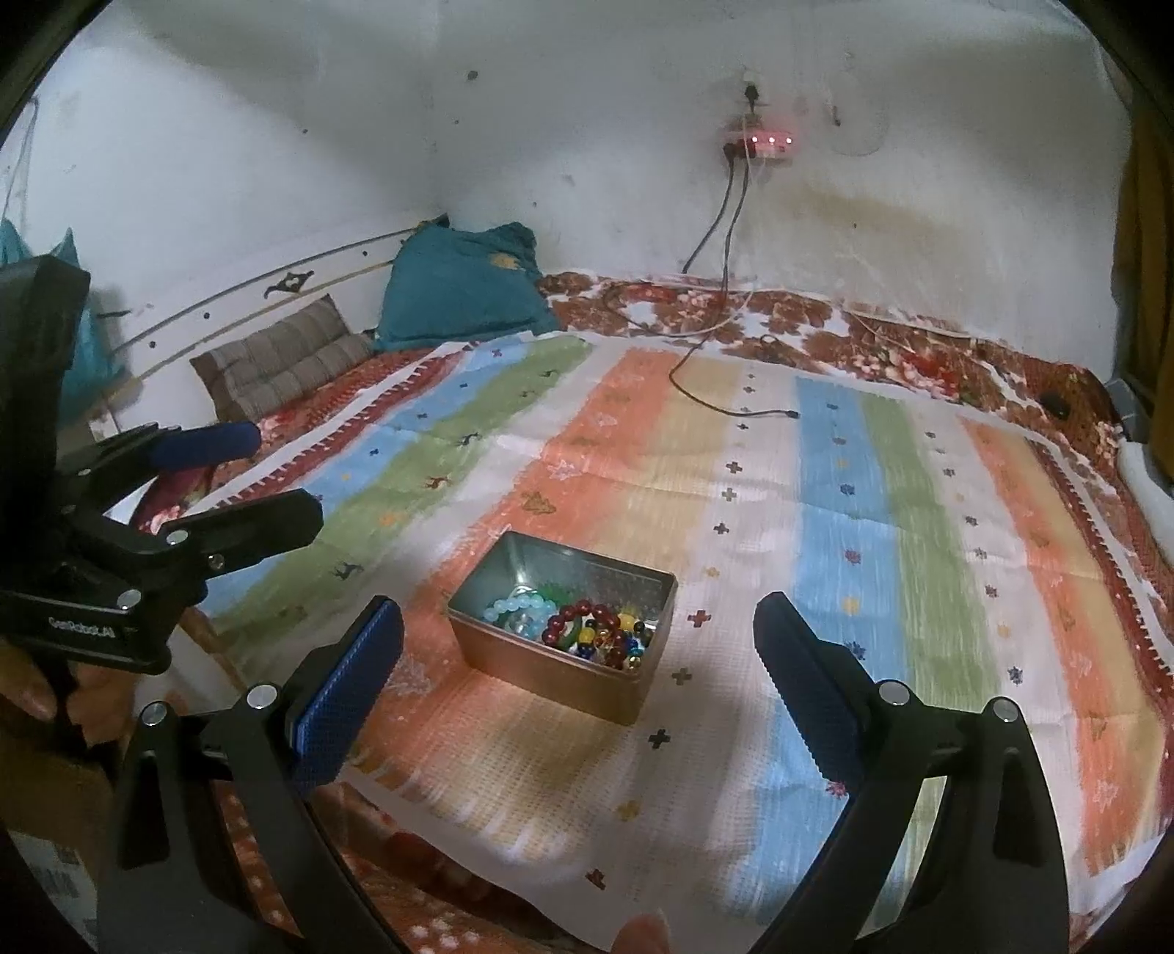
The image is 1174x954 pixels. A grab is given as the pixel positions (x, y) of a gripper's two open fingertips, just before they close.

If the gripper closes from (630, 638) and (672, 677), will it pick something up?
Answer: Yes

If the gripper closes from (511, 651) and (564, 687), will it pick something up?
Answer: No

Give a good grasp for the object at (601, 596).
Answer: [[553, 712], [576, 648]]

